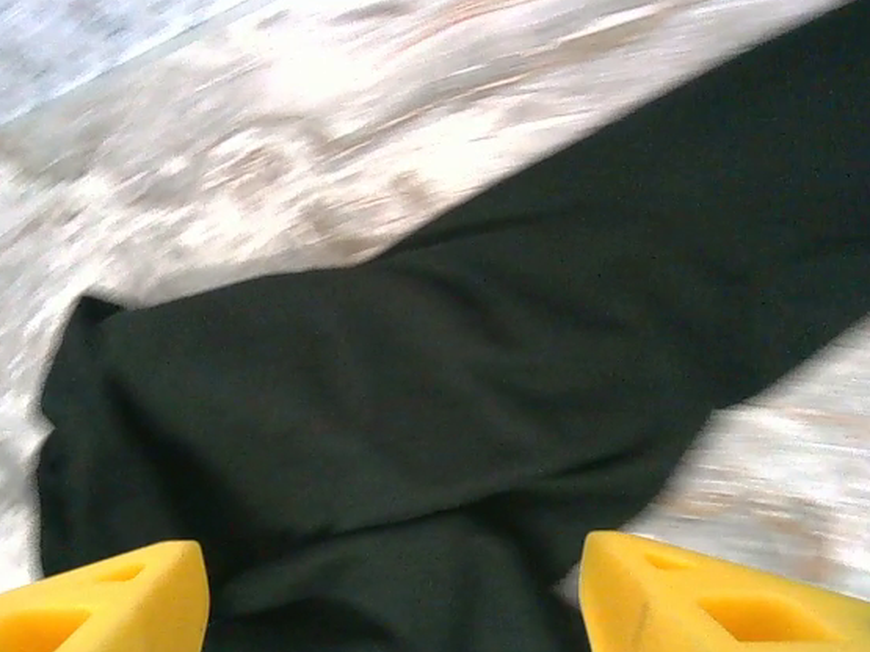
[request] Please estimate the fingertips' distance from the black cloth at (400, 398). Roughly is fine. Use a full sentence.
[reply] The black cloth at (400, 398) sits 21 cm from the gripper's fingertips.
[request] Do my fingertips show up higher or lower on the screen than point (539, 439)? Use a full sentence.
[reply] The fingertips are lower in the picture.
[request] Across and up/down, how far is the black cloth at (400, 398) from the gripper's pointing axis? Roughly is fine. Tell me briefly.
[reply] It's 1 cm right and 8 cm down.
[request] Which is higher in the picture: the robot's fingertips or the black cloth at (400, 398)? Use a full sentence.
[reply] In the picture, the black cloth at (400, 398) appears higher than the robot's fingertips.
